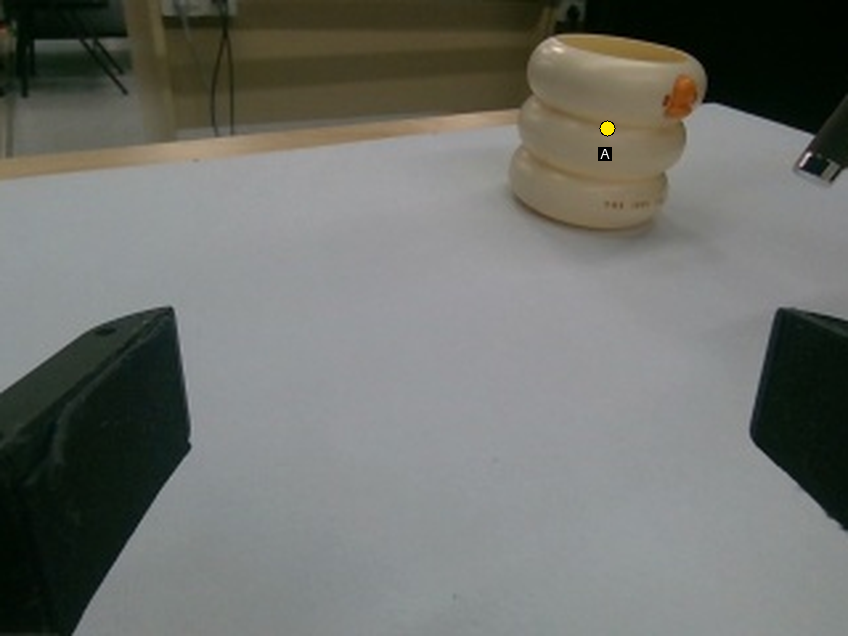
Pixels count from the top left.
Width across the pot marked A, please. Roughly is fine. ~0.10 meters
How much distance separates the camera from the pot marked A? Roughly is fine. ~0.33 meters
